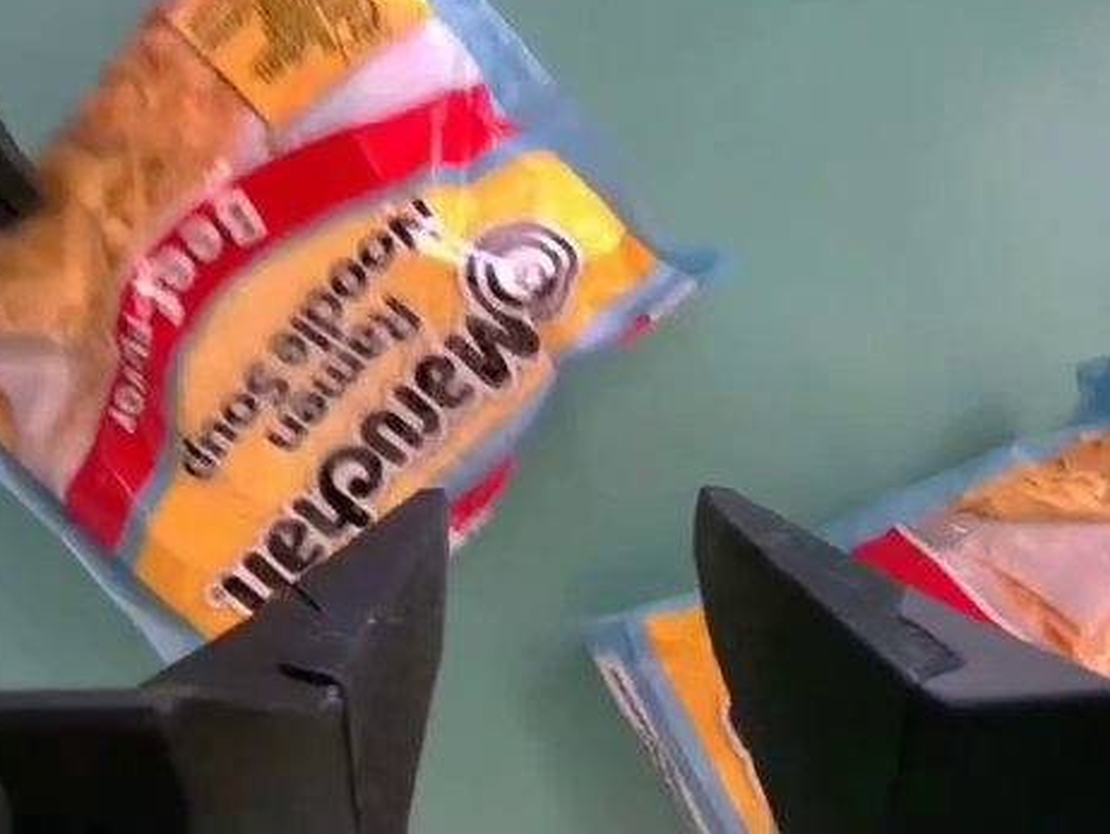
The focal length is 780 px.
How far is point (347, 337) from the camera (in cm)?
13.7
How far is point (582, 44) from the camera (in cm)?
19.2
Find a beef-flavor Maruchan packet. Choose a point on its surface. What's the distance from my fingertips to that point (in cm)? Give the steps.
Where the fingertips would meet: at (595, 536), depth: about 10.9 cm
Beef-flavor Maruchan packet: at (251, 344), depth: about 13.8 cm
Forward = object depth - fingertip depth = 13.8 - 10.9 = 2.9 cm
Right of the fingertips: about -5.8 cm
Down from the fingertips: about -2.9 cm
Straight-line distance = sqrt(forward^2 + right^2 + down^2) = sqrt(2.9^2 + (-5.8)^2 + (-2.9)^2) = 7.1 cm
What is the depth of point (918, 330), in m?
0.180
